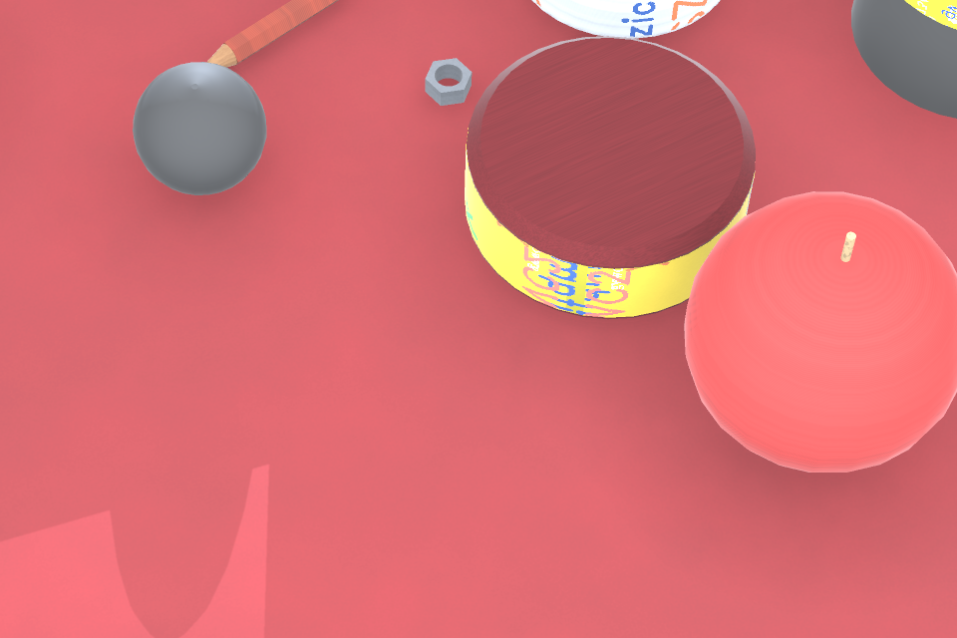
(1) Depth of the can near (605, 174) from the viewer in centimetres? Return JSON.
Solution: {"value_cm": 69.1}
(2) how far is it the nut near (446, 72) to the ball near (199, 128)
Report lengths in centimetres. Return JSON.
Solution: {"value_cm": 9.3}
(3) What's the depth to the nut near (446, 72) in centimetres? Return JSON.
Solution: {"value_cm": 75.2}
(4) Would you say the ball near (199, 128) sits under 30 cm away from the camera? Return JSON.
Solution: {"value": false}
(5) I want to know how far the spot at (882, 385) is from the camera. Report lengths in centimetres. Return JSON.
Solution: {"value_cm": 62.7}
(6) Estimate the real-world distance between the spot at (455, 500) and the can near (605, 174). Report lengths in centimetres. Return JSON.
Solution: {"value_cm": 10.4}
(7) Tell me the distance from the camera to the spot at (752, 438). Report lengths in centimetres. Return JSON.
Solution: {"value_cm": 64.7}
